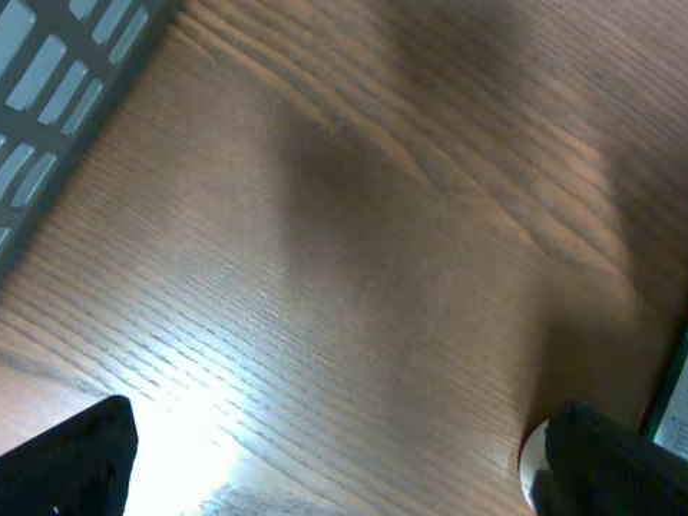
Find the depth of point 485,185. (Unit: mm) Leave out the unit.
267

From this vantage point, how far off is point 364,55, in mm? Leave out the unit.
259

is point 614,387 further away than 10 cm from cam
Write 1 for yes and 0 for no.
1

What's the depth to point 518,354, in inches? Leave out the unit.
10.6

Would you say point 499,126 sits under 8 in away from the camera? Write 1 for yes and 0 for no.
0

